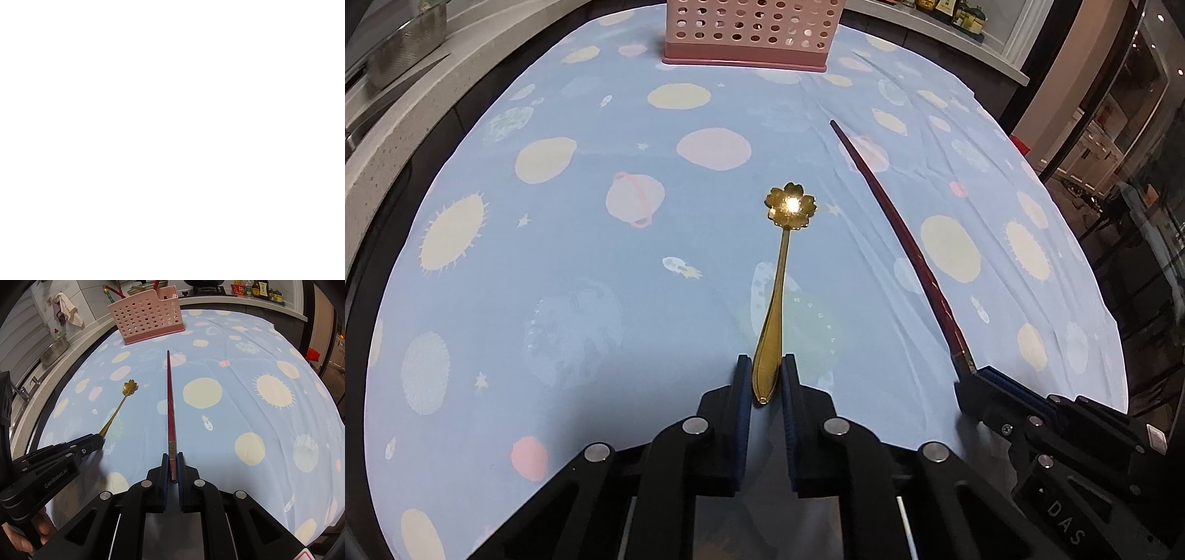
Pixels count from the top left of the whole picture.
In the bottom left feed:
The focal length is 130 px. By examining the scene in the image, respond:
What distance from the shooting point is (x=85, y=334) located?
59.9cm

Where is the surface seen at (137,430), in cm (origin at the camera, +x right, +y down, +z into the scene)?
(-4.3, 0.7, 15.6)

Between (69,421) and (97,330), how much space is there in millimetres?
615

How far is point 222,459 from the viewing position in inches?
4.65

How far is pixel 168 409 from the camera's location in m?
0.158

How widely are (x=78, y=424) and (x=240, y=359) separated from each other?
0.304 meters

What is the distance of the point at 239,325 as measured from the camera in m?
0.282

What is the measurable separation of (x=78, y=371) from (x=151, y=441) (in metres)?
0.383

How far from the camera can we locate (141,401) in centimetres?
18.1

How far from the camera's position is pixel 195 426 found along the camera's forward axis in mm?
143

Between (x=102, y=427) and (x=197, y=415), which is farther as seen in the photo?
(x=102, y=427)

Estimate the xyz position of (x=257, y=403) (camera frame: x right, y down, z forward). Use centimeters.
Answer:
(10.4, -2.6, 13.9)

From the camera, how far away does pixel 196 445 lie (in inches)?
5.19

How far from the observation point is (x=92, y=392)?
0.765 ft

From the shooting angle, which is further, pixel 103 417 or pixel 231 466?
pixel 103 417

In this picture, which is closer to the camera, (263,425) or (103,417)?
(263,425)

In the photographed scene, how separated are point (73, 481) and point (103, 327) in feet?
2.431

